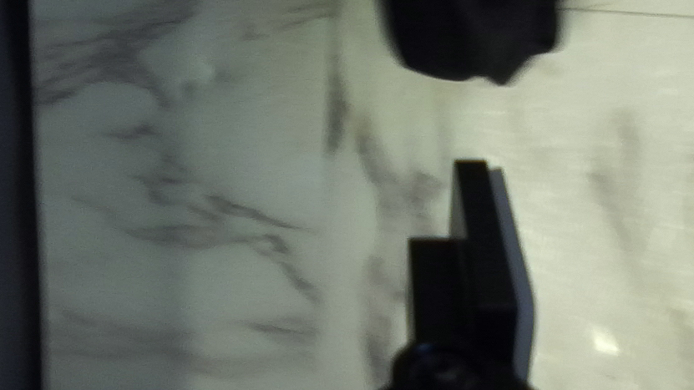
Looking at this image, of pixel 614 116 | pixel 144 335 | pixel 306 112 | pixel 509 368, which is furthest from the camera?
pixel 144 335

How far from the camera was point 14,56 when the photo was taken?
47.0 cm

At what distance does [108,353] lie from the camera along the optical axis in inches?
19.30

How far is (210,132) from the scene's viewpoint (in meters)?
0.451

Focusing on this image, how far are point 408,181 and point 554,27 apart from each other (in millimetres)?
99

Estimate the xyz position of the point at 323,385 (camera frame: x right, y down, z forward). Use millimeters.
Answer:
(-12, 98, 462)

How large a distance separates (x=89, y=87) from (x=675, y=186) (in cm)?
28.8

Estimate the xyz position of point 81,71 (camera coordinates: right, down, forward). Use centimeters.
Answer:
(-13.4, -6.2, 46.2)

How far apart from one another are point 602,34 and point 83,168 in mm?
267

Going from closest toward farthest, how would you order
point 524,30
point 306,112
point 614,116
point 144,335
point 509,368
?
point 509,368
point 524,30
point 614,116
point 306,112
point 144,335

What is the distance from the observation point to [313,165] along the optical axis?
1.448 ft

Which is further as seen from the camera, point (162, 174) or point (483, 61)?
point (162, 174)

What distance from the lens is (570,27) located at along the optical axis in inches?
15.74

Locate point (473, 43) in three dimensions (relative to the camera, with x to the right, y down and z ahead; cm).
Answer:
(5.1, -6.1, 36.5)

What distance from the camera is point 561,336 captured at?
426mm

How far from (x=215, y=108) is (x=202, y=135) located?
1.5 centimetres

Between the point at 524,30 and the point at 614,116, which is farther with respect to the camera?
the point at 614,116

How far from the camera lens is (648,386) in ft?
1.378

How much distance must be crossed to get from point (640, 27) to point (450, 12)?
0.301 feet

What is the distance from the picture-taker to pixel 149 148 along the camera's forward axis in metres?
0.461

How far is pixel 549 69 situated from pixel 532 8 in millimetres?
43

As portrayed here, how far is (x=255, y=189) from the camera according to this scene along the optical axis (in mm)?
451

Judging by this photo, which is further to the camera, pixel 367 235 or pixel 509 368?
pixel 367 235
